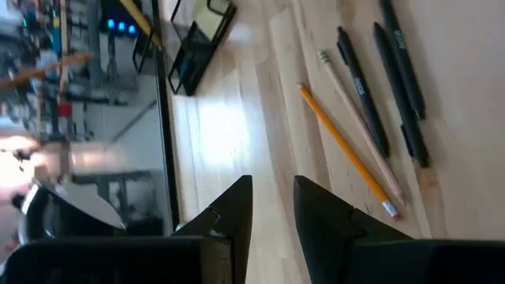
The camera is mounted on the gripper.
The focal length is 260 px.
Which direction should the gripper move sideways to give the pale pencil at (364, 130) a wide berth?
1: left
2: right
1
Is the orange pencil at (346, 150) situated farther than 11 centimeters from the tips of the gripper's fingers, straight-line?
1: No
2: Yes
2
